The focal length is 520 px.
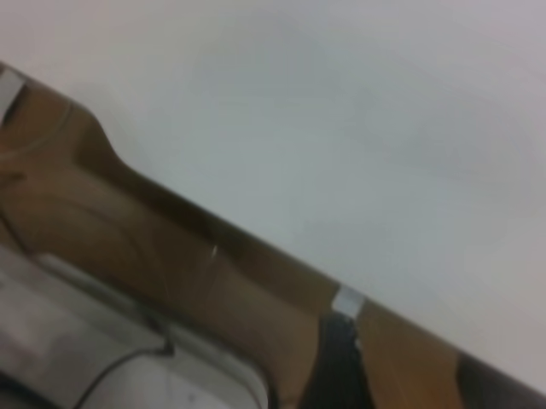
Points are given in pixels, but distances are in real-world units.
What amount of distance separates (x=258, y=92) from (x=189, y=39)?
0.232 ft

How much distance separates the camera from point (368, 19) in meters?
0.411

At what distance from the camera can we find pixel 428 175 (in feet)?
1.286

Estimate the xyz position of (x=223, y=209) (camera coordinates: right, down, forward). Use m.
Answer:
(-0.035, 0.000, 0.396)

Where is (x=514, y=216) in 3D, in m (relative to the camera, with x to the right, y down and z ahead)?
(0.181, 0.006, 0.384)

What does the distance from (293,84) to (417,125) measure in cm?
10.1

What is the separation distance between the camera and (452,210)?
387 mm

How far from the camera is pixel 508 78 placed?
0.398 meters

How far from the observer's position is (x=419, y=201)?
390 mm

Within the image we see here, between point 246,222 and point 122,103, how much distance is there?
138 mm

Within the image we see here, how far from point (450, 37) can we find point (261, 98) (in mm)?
153

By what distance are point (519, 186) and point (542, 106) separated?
65 millimetres

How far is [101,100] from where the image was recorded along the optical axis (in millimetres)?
413

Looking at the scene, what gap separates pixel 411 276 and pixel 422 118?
0.395 feet

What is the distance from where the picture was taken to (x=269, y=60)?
0.411 metres

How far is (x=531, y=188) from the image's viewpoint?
0.386 m

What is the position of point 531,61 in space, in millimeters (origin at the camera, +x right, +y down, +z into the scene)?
(201, -113, 399)

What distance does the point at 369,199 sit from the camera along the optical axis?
1.285 feet
